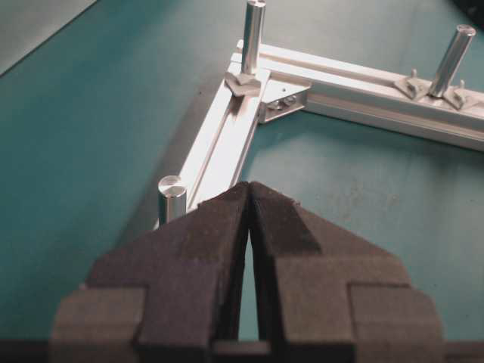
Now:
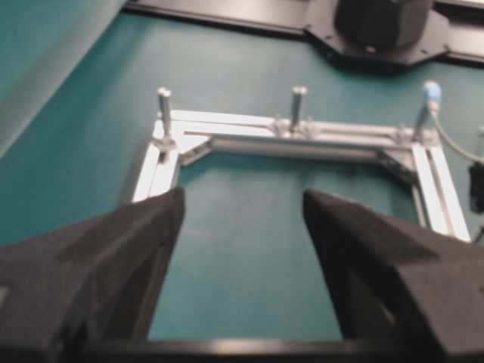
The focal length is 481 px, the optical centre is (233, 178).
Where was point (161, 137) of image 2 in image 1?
[239, 75]
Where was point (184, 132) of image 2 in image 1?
[272, 75]
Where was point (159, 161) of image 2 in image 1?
[231, 110]
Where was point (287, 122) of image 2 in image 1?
[428, 82]
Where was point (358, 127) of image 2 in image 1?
out of view
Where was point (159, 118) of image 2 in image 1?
[239, 50]
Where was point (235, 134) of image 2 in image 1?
[346, 89]
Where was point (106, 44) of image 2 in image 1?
out of view
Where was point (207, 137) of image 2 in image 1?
[304, 87]
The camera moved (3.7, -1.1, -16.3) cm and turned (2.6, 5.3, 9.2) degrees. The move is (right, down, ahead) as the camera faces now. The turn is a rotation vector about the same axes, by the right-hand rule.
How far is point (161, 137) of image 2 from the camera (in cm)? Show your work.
In image 1: (239, 75)
Lens distortion: small
Corrected for the turn = (239, 75) rotated by (-2.6, -5.3, -9.2) degrees = (180, 101)
Disparity in y = 101 - 137 = -36 px
Pixels from centre = 101 - 178 = -77 px
Depth = (focal length * move down - pixels from centre * move ahead) / disparity = (481 * (-1.1) - (-77) * (-16.3)) / (-36) = (-529.1 - 1255.1) / (-36) = -1784.2 / (-36) = 49.6 cm
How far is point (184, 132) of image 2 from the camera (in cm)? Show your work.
In image 1: (272, 75)
Lens distortion: small
Corrected for the turn = (272, 75) rotated by (-2.6, -5.3, -9.2) degrees = (212, 96)
Disparity in y = 96 - 132 = -36 px
Pixels from centre = 96 - 178 = -82 px
Depth = (focal length * move down - pixels from centre * move ahead) / disparity = (481 * (-1.1) - (-82) * (-16.3)) / (-36) = (-529.1 - 1336.6) / (-36) = -1865.7 / (-36) = 51.8 cm
